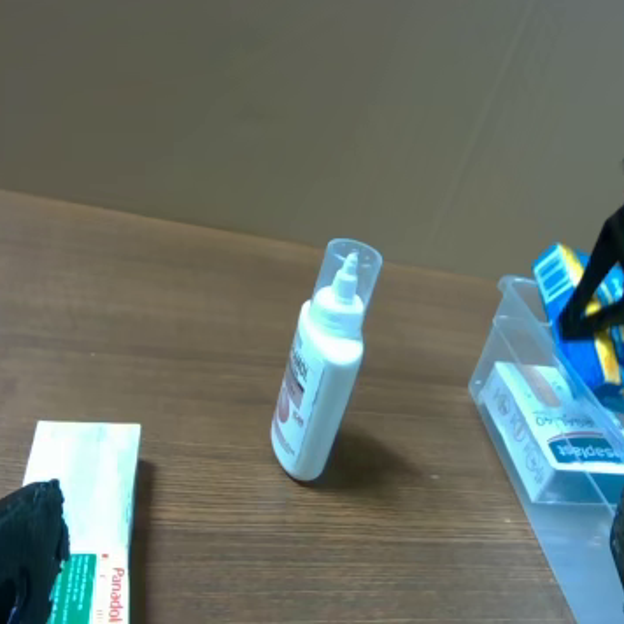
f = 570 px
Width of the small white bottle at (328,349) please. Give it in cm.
It measures about 3.7 cm.
